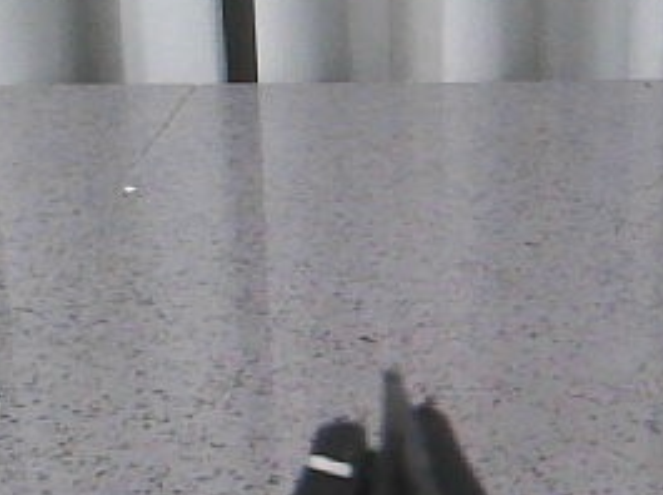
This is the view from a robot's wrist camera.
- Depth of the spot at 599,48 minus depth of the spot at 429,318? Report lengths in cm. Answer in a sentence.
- How much farther the spot at 599,48 is than the spot at 429,318 from the camera: 30 centimeters.
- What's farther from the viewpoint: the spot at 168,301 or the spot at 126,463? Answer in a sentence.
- Between the spot at 168,301 and the spot at 126,463, the one lying at greater depth is the spot at 168,301.
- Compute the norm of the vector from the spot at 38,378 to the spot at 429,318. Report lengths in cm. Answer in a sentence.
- The Euclidean distance from the spot at 38,378 to the spot at 429,318 measures 13 centimeters.
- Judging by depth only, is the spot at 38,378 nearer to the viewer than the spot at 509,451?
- No.
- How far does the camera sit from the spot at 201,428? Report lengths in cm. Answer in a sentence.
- The distance from the camera to the spot at 201,428 is 36 centimeters.
